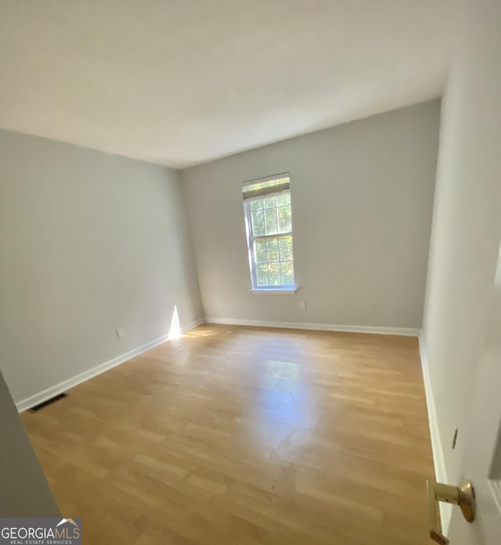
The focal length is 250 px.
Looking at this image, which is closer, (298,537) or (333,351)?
(298,537)

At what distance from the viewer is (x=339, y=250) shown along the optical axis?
3119 mm

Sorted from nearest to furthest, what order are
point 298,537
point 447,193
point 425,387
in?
point 298,537 → point 447,193 → point 425,387

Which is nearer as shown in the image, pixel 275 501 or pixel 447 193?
pixel 275 501

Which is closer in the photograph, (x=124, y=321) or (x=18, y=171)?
(x=18, y=171)

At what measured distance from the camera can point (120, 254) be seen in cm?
311

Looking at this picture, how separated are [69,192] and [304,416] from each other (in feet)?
10.3

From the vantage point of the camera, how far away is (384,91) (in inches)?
85.7

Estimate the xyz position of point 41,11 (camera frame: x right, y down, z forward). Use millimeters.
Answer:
(-974, -1218, 1161)

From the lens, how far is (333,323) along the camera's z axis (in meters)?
3.37

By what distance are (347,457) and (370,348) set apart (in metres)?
1.52

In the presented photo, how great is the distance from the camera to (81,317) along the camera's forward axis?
2.73 m

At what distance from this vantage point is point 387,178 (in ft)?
8.98

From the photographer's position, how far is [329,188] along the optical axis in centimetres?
302

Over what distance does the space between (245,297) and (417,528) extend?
9.84 ft

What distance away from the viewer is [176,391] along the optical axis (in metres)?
2.38

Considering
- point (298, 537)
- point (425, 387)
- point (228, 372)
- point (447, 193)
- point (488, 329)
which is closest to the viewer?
point (488, 329)

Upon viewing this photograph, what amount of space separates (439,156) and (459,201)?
4.54 feet

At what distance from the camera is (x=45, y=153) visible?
246 cm

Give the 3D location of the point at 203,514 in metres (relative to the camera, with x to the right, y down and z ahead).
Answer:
(-0.24, 1.23, 1.27)

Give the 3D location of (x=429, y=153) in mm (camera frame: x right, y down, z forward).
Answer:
(1810, -1200, 2518)

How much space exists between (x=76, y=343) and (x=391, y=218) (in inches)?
147

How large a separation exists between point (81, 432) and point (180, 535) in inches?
49.7
